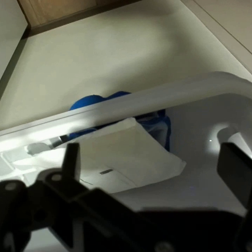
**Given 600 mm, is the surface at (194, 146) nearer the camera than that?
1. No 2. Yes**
2.

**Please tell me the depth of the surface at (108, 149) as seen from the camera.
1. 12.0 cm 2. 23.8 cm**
2.

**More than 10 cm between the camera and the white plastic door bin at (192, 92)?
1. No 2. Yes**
2.

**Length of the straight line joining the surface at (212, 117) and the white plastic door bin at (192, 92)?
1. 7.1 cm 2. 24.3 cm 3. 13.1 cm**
1.

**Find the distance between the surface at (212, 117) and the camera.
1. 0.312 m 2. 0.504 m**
1.

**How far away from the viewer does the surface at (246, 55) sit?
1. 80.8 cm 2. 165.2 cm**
1.

